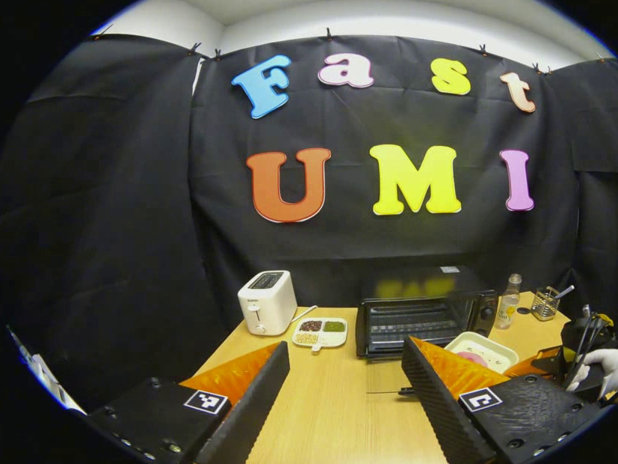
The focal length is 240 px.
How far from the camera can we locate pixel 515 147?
2.113 ft

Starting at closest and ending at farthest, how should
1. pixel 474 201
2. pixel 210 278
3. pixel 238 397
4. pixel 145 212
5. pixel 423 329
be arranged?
pixel 238 397 < pixel 423 329 < pixel 145 212 < pixel 474 201 < pixel 210 278

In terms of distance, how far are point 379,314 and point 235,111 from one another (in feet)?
3.190

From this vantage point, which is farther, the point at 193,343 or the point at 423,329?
the point at 193,343

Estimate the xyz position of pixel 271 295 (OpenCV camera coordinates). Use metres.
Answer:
(-0.101, 0.184, 0.596)

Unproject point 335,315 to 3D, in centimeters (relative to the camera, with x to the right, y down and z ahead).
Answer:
(7.8, 30.6, 72.6)

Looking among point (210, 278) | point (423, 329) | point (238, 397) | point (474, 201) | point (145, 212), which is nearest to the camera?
point (238, 397)

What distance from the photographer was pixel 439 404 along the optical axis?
6.3 centimetres

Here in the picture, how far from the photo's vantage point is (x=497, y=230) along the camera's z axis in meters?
0.704

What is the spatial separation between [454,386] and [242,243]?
84.6 centimetres

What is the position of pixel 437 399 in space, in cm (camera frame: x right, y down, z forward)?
(5.2, 8.3, 6.7)

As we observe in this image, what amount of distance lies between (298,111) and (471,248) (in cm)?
87.2

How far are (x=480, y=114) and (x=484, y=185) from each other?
14.05 inches

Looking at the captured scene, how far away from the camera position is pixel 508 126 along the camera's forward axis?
64.7cm

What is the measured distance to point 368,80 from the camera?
74.1cm

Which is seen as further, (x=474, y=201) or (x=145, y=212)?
(x=474, y=201)

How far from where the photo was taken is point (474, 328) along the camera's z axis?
403mm

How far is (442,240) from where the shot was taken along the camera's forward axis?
2.494ft

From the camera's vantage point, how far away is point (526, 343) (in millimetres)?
355

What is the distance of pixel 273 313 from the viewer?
602 mm

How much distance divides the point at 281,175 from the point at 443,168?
594 mm

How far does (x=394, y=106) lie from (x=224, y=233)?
2.732 ft
